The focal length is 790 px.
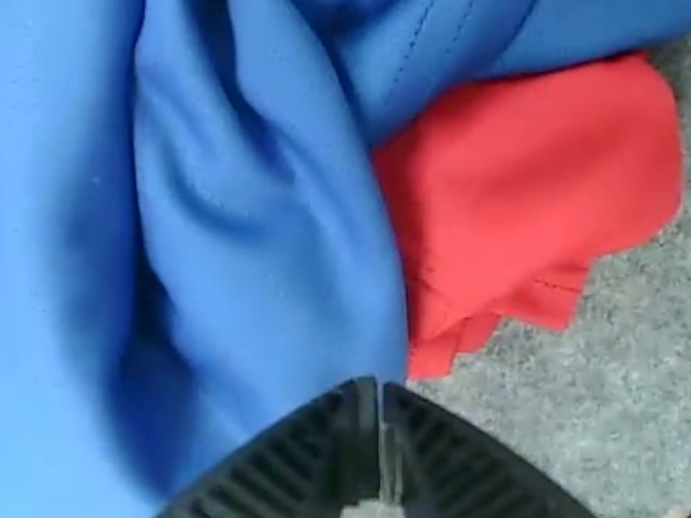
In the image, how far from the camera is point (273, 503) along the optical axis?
9.9cm

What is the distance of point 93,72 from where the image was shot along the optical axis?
134mm

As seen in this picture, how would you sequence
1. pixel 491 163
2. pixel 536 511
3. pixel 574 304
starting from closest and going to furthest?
pixel 536 511 < pixel 491 163 < pixel 574 304

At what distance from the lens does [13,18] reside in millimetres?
134

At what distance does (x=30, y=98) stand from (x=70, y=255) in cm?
2.6

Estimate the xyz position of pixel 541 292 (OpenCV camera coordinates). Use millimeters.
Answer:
(50, 8, 196)

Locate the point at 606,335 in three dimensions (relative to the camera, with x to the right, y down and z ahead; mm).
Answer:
(71, 21, 208)

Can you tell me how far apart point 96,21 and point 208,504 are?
0.264 feet

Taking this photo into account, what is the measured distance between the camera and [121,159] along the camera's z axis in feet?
0.46

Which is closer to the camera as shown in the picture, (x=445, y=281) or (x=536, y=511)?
(x=536, y=511)

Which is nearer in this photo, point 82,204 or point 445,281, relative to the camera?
point 82,204

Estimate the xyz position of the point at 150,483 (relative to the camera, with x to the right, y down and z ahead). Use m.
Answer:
(-0.035, 0.041, 0.149)

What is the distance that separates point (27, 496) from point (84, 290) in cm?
5.2

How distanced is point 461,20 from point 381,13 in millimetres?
15

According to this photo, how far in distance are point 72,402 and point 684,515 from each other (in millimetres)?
177

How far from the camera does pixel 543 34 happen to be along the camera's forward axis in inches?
5.86

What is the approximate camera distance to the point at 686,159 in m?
0.19

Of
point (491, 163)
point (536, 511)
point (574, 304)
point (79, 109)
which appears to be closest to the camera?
point (536, 511)

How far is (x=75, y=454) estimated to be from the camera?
5.84 inches

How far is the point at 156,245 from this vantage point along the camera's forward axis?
0.15 meters

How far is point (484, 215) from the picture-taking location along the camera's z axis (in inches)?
6.36

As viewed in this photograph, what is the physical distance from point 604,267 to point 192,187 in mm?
113

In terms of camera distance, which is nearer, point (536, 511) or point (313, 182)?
point (536, 511)
